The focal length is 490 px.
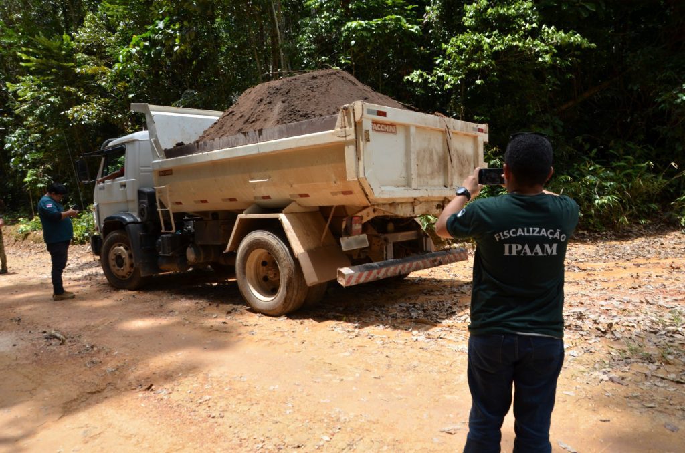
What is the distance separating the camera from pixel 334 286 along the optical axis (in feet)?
24.0

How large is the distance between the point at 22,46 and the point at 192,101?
8.94 metres

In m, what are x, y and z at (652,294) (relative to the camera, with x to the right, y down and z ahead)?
(3.44, 0.76, 5.41)

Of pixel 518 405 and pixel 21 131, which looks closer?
pixel 518 405

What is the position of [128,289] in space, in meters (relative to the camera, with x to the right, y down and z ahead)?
(-3.47, 1.03, 7.91)

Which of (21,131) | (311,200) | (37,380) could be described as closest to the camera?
(37,380)

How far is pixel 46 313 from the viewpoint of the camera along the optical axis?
20.9 ft

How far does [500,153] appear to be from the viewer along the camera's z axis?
11312mm

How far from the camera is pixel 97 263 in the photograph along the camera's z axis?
452 inches

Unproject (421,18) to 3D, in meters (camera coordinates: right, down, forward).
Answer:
(2.00, -5.30, 12.39)

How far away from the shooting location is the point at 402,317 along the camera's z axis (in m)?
5.48

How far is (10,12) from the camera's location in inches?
736

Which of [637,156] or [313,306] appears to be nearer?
[313,306]

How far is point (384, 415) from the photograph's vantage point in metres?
3.24

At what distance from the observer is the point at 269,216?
222 inches

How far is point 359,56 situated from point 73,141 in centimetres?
1097

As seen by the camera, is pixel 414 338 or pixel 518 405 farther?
pixel 414 338

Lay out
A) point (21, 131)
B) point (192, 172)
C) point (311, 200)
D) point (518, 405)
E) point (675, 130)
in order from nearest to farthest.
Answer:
point (518, 405) < point (311, 200) < point (192, 172) < point (675, 130) < point (21, 131)

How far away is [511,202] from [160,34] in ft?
38.3

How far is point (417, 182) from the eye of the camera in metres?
5.37

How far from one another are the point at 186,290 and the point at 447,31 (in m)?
8.40

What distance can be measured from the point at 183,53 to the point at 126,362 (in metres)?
10.4

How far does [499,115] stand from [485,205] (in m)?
9.76
